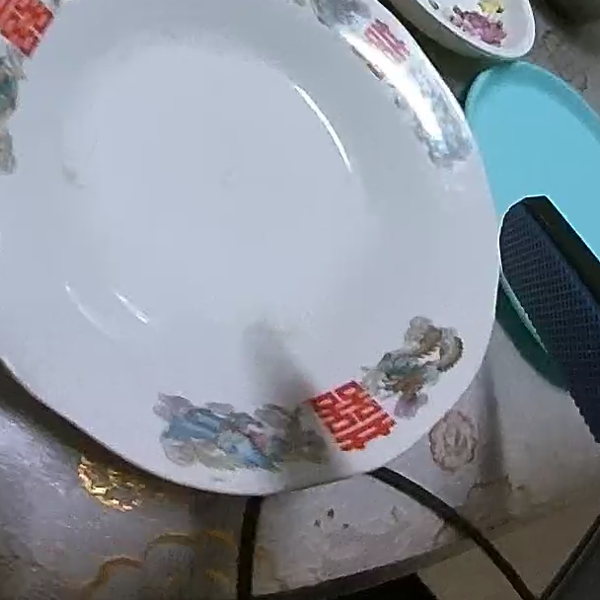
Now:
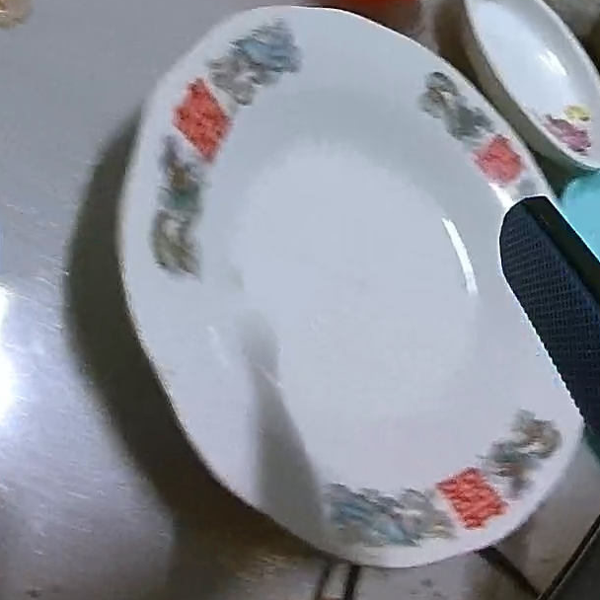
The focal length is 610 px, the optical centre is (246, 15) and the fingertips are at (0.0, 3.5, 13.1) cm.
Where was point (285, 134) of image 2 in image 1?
[126, 27]
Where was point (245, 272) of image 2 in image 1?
[80, 167]
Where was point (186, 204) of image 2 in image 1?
out of view
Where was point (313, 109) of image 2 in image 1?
[157, 0]
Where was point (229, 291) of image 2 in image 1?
[59, 186]
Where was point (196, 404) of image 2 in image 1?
out of view
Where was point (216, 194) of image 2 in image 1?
[36, 88]
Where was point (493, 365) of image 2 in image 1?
[385, 262]
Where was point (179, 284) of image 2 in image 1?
out of view
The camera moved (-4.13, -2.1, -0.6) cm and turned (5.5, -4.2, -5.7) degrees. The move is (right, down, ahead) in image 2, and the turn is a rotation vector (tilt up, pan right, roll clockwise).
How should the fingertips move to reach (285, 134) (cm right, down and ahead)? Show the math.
Match in image 1: (126, 27)
Lens distortion: small
Corrected for the turn = (126, 27) rotated by (-5.5, 4.2, 5.7) degrees = (168, 76)
Shift in x = 168 - 285 = -117 px
Pixels from centre = 168 - 246 = -78 px
Depth = (focal length * move right - pixels from centre * move ahead) / shift = (610 * (-4.13) - (-78) * (-0.6)) / (-117) = (-2519.3 - 46.8) / (-117) = -2566.1 / (-117) = 21.9 cm
Right of the camera = (x - centre x) * depth / focal length = (285 - 246) * 21.9 / 610 = 1.4 cm
Down from the camera = (y - centre y) * depth / focal length = (134 - 15) * 21.9 / 610 = 4.3 cm
From the fingertips = (right, down, depth) - fingertips = (1.4, 4.3, 21.9) - (0.0, 3.5, 13.1) = (1.4, 0.8, 8.8) cm
Would closing now pinch that exact spot? no
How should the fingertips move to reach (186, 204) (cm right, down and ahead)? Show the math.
Match in image 1: out of view, so can't triangulate
Depth ~ 15.8 cm
Right of the camera ~ -1.6 cm
Down from the camera ~ 5.1 cm
From the fingertips = (right, down, depth) - fingertips = (-1.6, 5.1, 15.8) - (0.0, 3.5, 13.1) = (-1.6, 1.6, 2.7) cm
Would closing now pinch that exact spot? no
